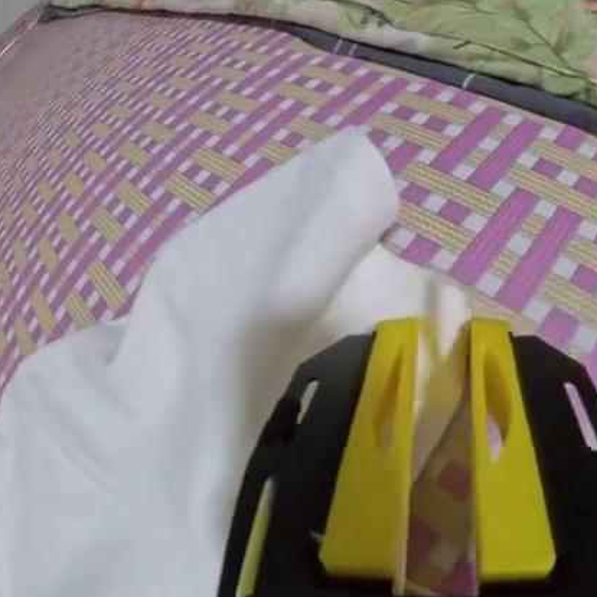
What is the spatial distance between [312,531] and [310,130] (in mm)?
250

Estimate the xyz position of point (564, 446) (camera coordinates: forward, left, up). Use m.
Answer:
(0.066, -0.052, -0.031)

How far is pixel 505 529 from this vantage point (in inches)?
2.22

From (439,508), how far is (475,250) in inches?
4.67

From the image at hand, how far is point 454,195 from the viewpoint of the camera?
0.657 feet

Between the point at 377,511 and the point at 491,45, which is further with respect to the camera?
the point at 491,45

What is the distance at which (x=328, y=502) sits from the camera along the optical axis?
0.072m

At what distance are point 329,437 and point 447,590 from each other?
9.8 centimetres

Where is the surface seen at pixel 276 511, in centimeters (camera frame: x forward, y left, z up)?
(7.3, 0.7, -3.9)

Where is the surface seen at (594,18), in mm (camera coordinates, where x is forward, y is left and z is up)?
(183, -173, 196)

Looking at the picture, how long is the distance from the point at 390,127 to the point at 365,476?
224mm

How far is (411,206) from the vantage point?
20.7 centimetres

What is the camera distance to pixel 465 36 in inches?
9.14

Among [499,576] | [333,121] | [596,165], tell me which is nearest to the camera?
[499,576]

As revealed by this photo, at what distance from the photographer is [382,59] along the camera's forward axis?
0.282 m

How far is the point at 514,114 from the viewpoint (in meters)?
0.214

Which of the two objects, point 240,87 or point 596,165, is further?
point 240,87

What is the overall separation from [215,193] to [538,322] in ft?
0.691

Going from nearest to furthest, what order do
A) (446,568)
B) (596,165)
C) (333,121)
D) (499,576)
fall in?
(499,576), (446,568), (596,165), (333,121)

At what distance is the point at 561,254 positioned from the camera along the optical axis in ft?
0.532

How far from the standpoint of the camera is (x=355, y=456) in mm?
80

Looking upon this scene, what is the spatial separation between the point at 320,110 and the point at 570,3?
192mm

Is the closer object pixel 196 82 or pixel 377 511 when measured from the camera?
pixel 377 511
